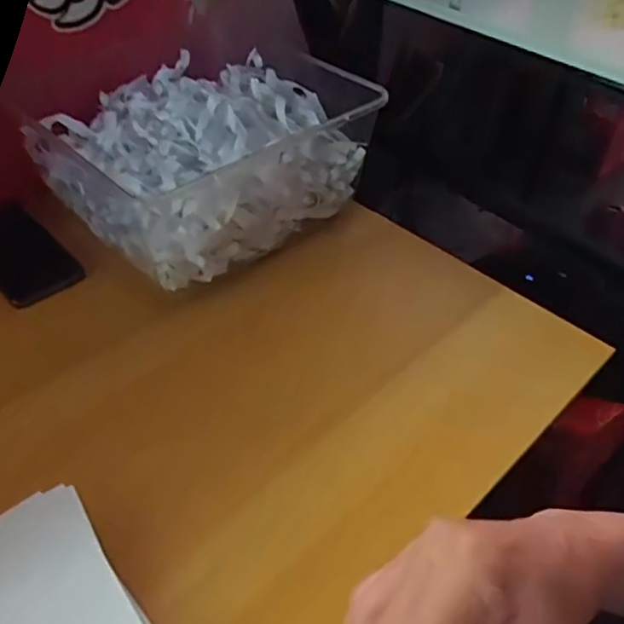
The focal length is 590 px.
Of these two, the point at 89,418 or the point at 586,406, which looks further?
the point at 586,406

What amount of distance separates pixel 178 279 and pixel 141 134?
0.147 m

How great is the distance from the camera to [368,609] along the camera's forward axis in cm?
25.4

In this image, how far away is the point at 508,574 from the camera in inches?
9.02

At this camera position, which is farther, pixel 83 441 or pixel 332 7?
pixel 332 7

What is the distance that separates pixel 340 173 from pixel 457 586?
477mm

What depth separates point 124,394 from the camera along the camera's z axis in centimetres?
52.4

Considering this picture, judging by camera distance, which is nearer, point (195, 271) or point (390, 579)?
point (390, 579)

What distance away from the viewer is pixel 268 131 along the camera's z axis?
59.6cm

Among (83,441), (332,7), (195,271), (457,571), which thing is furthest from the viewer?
(332,7)

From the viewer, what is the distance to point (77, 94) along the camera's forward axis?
852 mm

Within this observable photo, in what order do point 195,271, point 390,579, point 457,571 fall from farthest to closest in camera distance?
1. point 195,271
2. point 390,579
3. point 457,571

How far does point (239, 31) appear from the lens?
0.886 m

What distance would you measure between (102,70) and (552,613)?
32.46 inches

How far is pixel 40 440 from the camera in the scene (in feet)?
1.661

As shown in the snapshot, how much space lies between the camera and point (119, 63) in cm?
79.2

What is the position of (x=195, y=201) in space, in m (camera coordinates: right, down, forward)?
(-0.105, -0.100, 0.535)

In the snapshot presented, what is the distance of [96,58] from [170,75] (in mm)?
231

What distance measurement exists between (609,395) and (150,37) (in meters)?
0.742

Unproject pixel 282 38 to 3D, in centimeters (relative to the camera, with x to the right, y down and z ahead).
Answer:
(-4.2, -39.1, 84.6)

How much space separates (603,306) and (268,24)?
0.593 metres

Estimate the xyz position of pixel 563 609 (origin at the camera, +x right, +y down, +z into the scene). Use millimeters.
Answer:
(103, 121, 242)

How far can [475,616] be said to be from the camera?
0.221 metres
